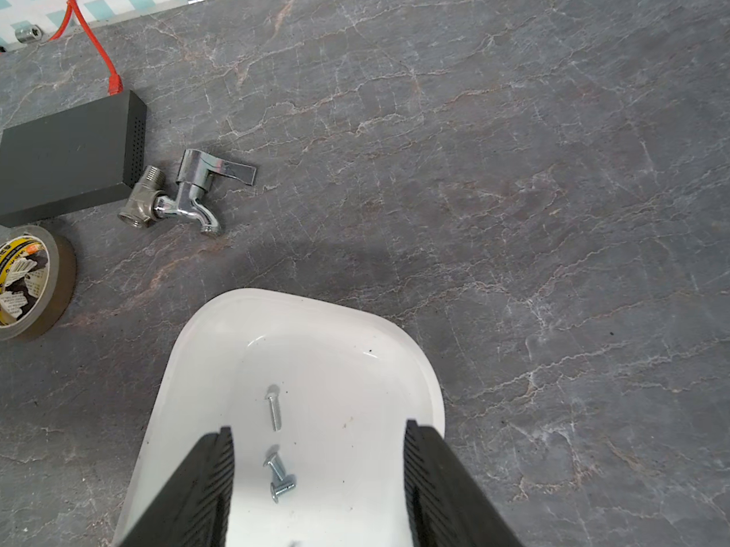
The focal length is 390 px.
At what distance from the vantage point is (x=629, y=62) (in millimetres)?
313

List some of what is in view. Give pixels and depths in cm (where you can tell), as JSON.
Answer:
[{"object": "red cable", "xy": [85, 28]}, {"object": "chrome faucet", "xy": [185, 196], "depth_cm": 31.1}, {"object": "flat black box", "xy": [68, 165], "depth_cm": 33.8}]

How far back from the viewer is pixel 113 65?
0.399m

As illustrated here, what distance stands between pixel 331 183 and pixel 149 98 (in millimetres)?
235

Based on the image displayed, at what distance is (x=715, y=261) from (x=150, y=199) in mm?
410

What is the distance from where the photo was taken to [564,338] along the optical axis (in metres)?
0.269

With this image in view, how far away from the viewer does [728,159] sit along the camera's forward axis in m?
0.285

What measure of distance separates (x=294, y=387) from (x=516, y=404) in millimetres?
145

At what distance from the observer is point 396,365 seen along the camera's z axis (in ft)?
0.890

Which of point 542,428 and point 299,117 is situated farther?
point 299,117

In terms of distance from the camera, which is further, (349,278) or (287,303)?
(349,278)

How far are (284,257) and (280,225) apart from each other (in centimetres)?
2.7

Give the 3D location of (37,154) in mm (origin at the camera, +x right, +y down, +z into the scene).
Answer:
(-335, -113, 348)

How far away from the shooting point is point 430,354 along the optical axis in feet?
0.905

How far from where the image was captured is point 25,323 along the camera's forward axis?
0.306 m

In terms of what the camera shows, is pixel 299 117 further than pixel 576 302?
Yes

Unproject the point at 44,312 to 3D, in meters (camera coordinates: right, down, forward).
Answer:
(-0.283, 0.032, 0.311)

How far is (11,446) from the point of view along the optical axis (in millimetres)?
300
